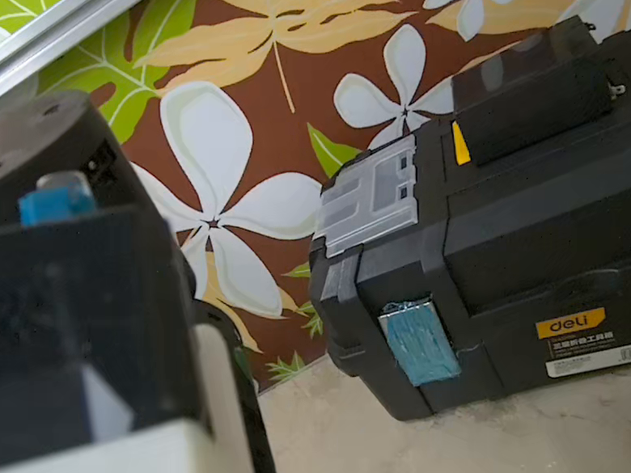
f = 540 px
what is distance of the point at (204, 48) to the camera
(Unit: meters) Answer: Estimated at 0.518 m.
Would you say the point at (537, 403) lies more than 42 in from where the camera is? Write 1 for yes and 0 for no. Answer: 0
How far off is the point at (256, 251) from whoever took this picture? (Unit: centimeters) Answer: About 61.9 cm from the camera.
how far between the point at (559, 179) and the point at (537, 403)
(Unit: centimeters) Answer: The distance is about 19.2 cm.
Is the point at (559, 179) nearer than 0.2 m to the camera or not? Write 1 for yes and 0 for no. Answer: 0
